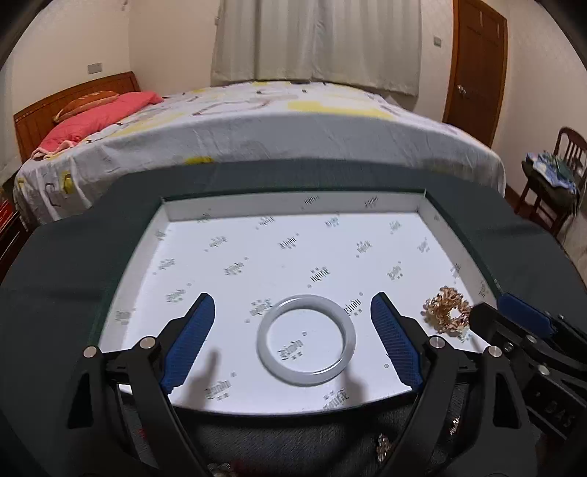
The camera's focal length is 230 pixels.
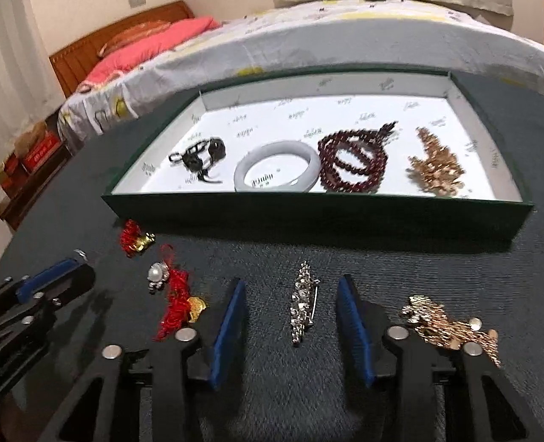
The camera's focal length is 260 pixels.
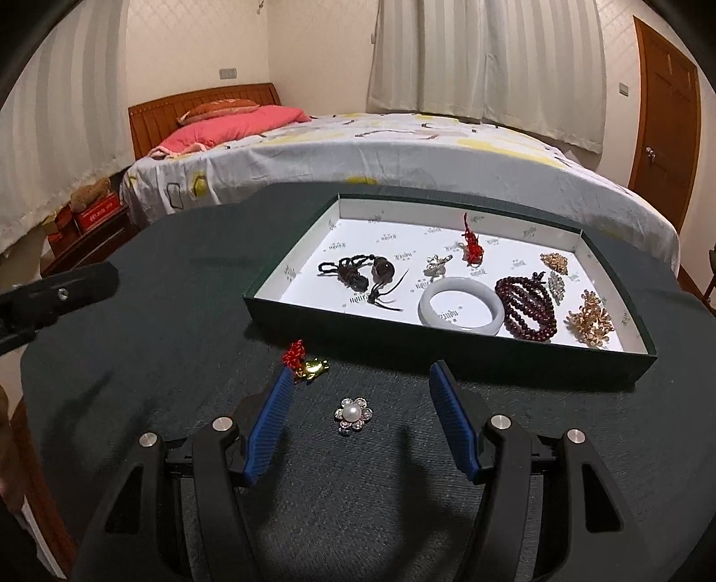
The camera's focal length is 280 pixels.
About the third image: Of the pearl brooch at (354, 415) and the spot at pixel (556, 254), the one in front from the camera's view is the pearl brooch at (354, 415).
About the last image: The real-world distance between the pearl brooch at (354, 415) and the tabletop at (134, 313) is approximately eleven inches.
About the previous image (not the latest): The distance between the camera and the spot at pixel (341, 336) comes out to five inches.
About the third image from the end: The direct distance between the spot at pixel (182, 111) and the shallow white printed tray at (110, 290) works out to twenty-seven inches.
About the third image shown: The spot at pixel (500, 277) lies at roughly ten inches from the camera.
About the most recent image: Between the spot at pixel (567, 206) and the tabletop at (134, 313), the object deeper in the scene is the spot at pixel (567, 206).
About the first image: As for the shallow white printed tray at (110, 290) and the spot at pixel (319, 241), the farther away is the spot at pixel (319, 241).
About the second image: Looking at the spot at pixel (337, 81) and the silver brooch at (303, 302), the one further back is the spot at pixel (337, 81).
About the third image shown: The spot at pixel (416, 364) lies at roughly seven inches from the camera.
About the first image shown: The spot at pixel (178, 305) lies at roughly seven inches from the camera.
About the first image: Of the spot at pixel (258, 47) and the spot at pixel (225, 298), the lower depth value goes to the spot at pixel (225, 298).
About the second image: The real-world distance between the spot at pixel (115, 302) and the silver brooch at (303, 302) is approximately six inches.
